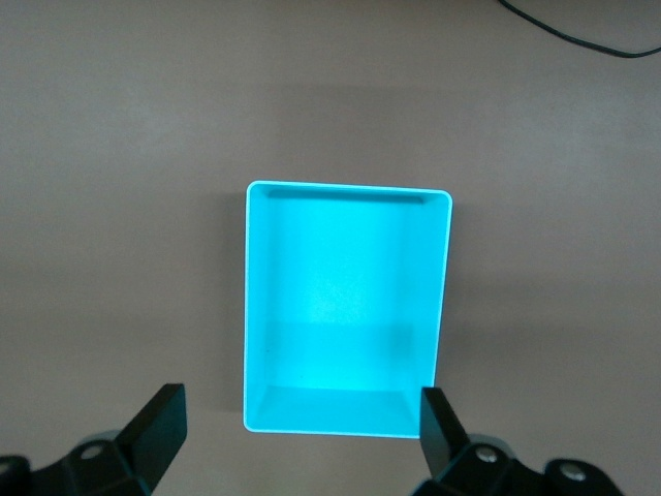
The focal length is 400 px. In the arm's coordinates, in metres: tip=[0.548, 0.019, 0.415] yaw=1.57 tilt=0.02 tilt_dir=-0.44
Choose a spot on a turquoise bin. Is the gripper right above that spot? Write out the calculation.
Turquoise bin: pixel (346, 311)
Spot straight below the gripper: (324, 256)
Offset right in the image ≈ 0.029 m
Offset up in the image ≈ -0.078 m
Image right, in the arm's axes = (cos(yaw), sin(yaw)) = (cos(1.57), sin(1.57)) = (0.001, 1.000)
Image up, in the arm's axes = (-sin(yaw), cos(yaw)) = (-1.000, 0.001)
Move = offset right · image right + offset up · image up = 0.029 · (0.001, 1.000) + (-0.078) · (-1.000, 0.001) = (0.078, 0.029) m
Target = tip + move = (0.548, 0.019) + (0.078, 0.029) = (0.626, 0.048) m
Distance to move = √(0.078² + 0.029²) = 0.083 m
Lined up (within 0.02 m)? 0.083 ≥ 0.02, so no
